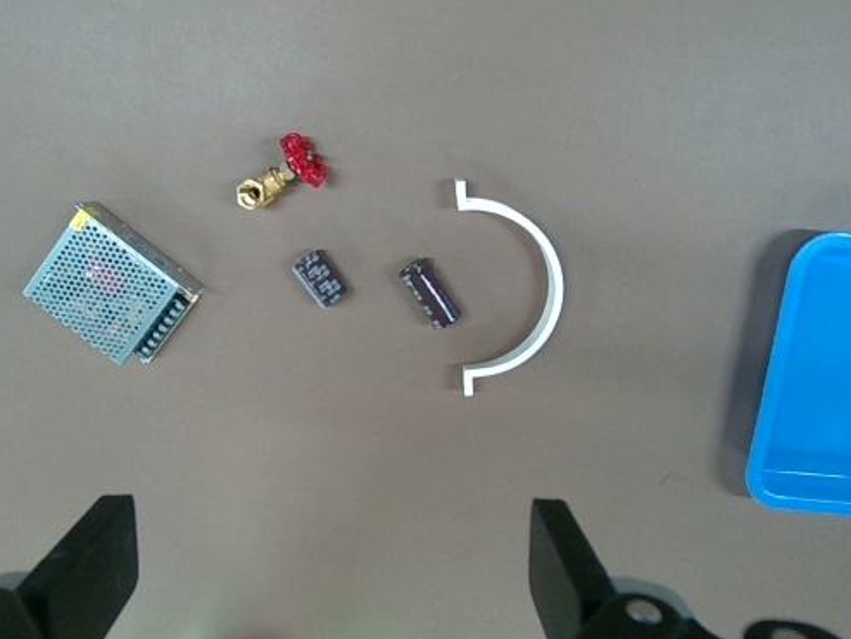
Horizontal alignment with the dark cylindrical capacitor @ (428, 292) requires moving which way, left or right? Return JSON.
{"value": "right"}
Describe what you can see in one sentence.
Looking down past two black gripper fingers, I see a metal power supply with a perforated case, a brass valve with a red handle, two dark capacitors, a white curved handle-like piece and part of a blue tray on a plain grey-brown surface.
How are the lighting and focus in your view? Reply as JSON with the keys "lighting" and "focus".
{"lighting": "evenly lit, with soft shadows", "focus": "mostly sharp, slightly soft"}
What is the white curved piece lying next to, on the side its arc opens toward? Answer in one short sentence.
It is next to a dark cylindrical capacitor.
